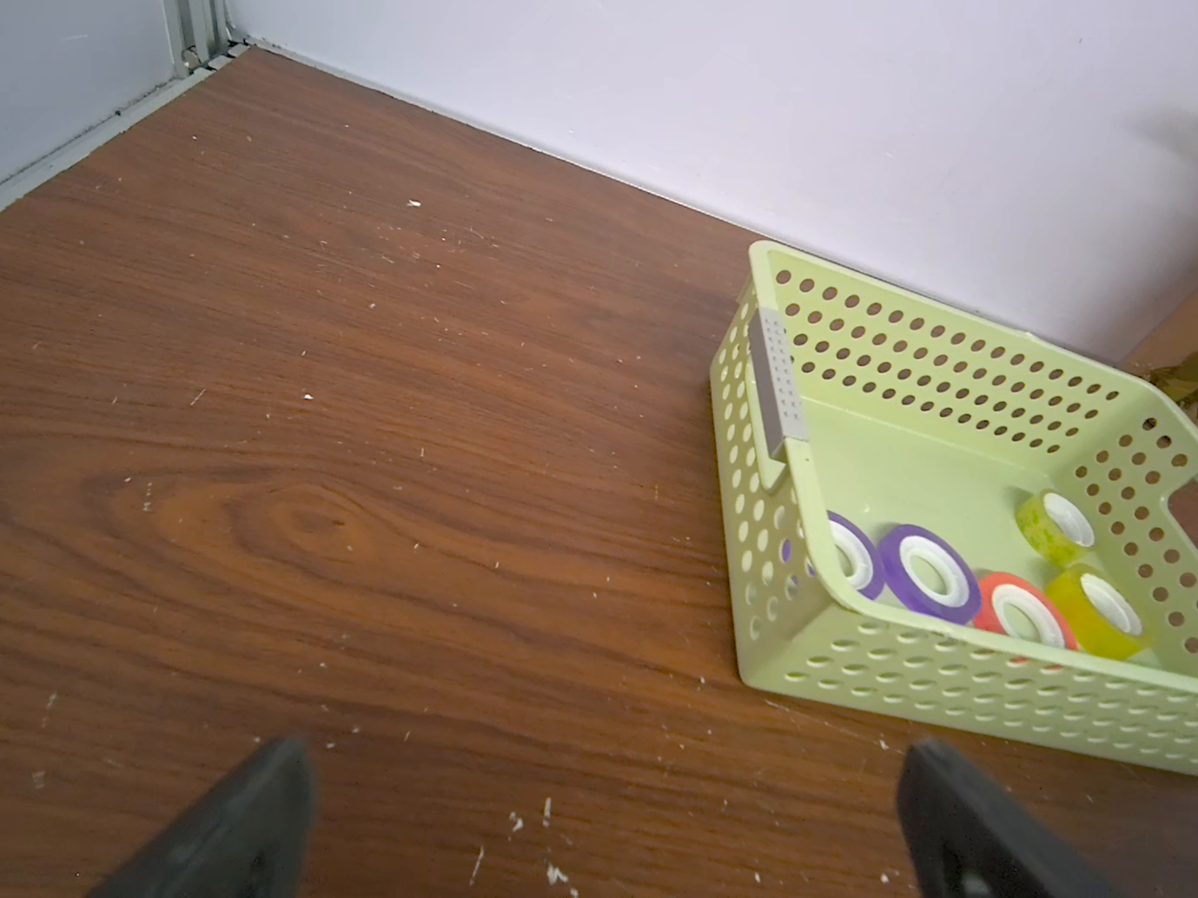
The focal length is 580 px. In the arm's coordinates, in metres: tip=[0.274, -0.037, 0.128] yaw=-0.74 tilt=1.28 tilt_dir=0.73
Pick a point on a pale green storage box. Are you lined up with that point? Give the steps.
Pale green storage box: pixel (949, 687)
Where the gripper would land if lowered vertically: (480, 884)
Gap right in the picture ≈ 0.160 m
Gap up in the picture ≈ 0.057 m
Picture right, in the arm's axes = (cos(yaw), sin(yaw)) = (cos(-0.74), sin(-0.74)) = (0.738, -0.674)
Picture up, in the arm's axes = (-sin(yaw), cos(yaw)) = (0.674, 0.738)
Move = gap right · picture right + gap up · picture up = 0.160 · (0.738, -0.674) + 0.057 · (0.674, 0.738) = (0.156, -0.066) m
Goal = tip + move = (0.274, -0.037) + (0.156, -0.066) = (0.430, -0.103) m
Length of the move = √(0.156² + (-0.066)²) = 0.169 m
Lined up (within 0.02 m)? 0.169 ≥ 0.02, so no
